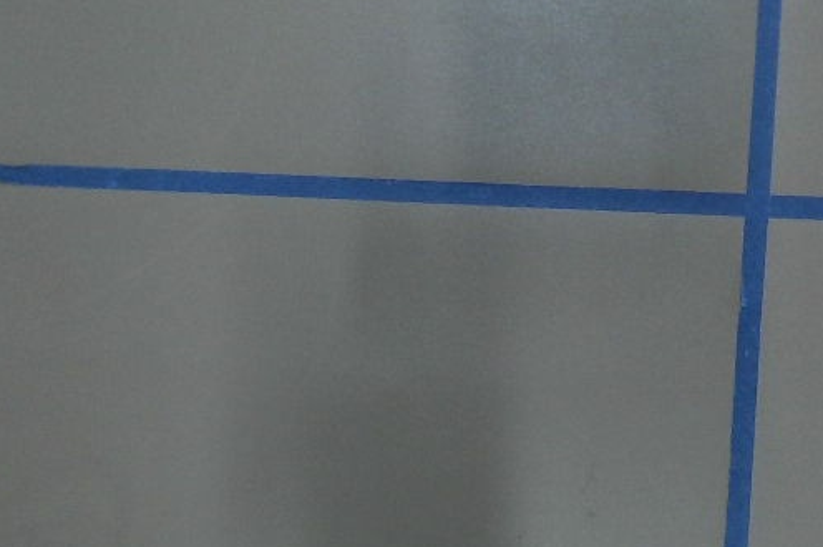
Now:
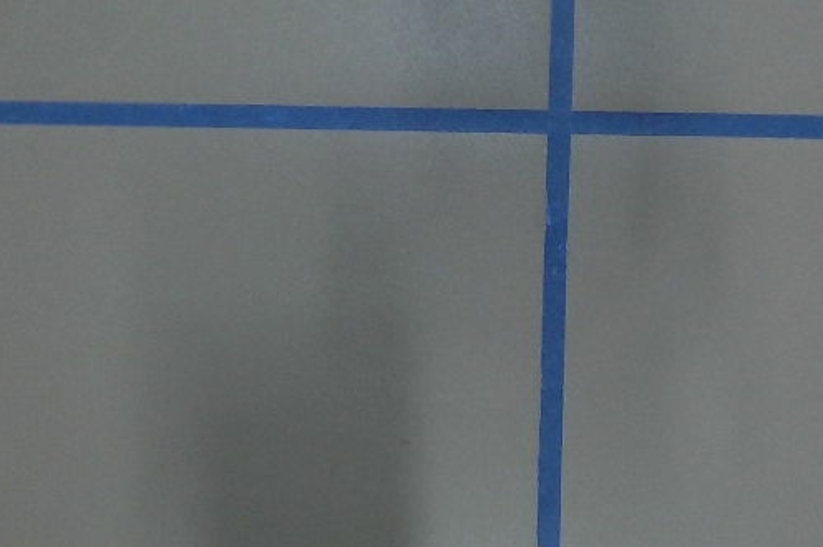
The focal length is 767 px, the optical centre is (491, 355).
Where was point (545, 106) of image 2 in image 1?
[743, 190]
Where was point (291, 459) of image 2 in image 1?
[480, 525]
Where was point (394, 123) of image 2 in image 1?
[593, 203]
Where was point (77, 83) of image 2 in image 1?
[293, 157]
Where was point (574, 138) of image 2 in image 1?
[772, 221]
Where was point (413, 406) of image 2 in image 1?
[602, 479]
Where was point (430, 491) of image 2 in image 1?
out of view
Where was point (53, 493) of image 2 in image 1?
[253, 544]
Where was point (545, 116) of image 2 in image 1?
[742, 199]
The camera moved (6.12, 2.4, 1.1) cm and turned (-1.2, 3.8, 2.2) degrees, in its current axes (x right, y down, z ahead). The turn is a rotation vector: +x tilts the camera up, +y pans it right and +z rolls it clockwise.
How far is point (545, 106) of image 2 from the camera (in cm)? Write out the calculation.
In image 1: (743, 190)
Lens distortion: small
Corrected for the turn = (743, 190) rotated by (1.2, -3.8, -2.2) degrees = (682, 168)
Parallax in x = 682 - 545 = 137 px
Pixels from centre = 682 - 491 = 191 px
Depth = (focal length · move right - pixels from centre · move ahead) / parallax = (767 · 6.12 - 191 · 1.1) / 137 = (4694.04 - 210.1) / 137 = 4483.94 / 137 = 32.7 cm
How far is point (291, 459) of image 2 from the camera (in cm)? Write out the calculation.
In image 1: (480, 525)
Lens distortion: small
Corrected for the turn = (480, 525) rotated by (1.2, -3.8, -2.2) degrees = (435, 510)
Parallax in x = 435 - 291 = 144 px
Pixels from centre = 435 - 491 = -56 px
Depth = (focal length · move right - pixels from centre · move ahead) / parallax = (767 · 6.12 - (-56) · 1.1) / 144 = (4694.04 - (-61.6)) / 144 = 4755.64 / 144 = 33.0 cm
